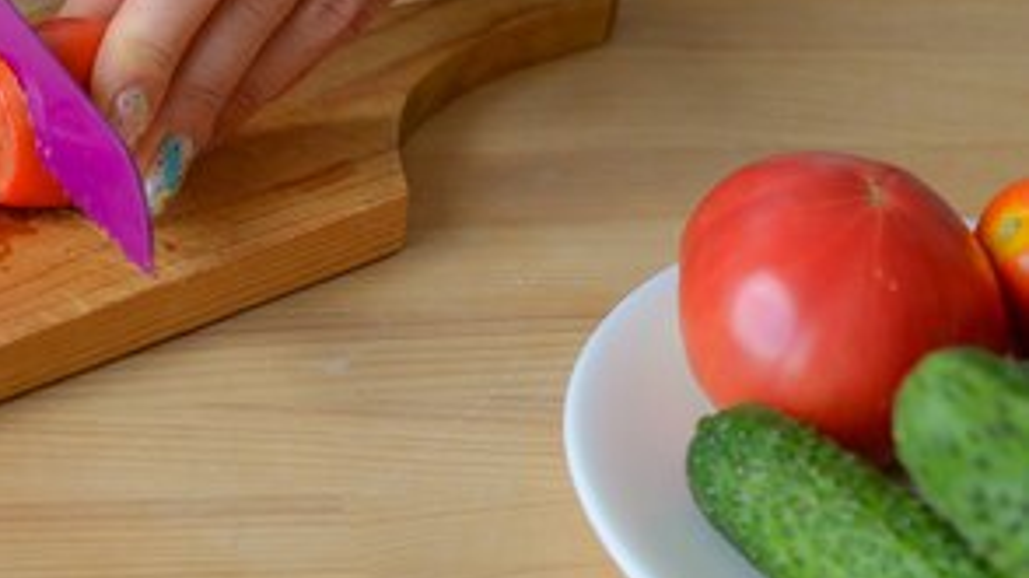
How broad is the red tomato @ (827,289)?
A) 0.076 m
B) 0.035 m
A
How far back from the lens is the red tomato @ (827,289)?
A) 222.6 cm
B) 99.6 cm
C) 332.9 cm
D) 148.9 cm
B
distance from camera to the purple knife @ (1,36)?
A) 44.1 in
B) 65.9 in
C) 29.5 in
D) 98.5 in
A
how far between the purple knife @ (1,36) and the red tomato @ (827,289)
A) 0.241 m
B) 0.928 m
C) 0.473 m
A
